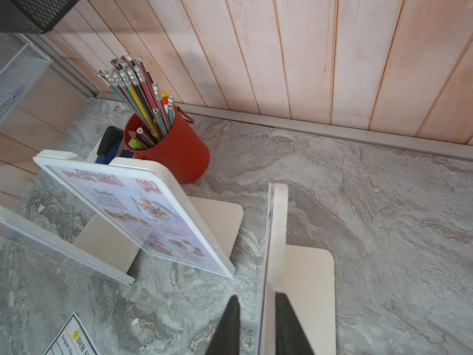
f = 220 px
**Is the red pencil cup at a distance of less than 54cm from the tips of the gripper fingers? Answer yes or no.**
Yes.

